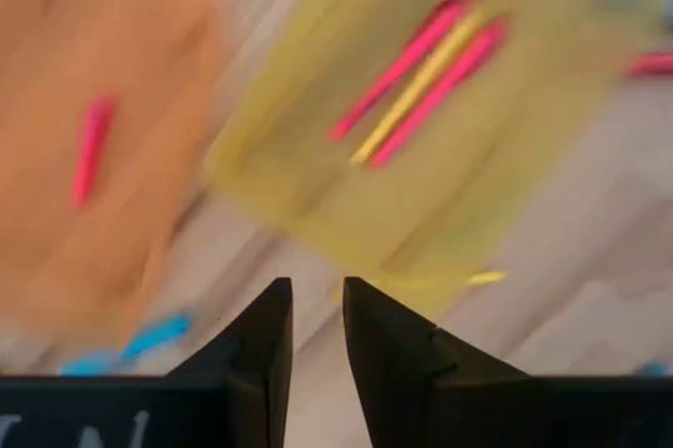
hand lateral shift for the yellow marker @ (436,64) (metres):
0.10 to the right
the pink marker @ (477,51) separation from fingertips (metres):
0.27
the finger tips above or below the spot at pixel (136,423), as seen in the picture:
above
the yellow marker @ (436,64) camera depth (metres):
0.30
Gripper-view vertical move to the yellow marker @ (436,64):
up
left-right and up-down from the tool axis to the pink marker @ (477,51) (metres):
0.13 to the right and 0.08 up
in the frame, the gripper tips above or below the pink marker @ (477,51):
below
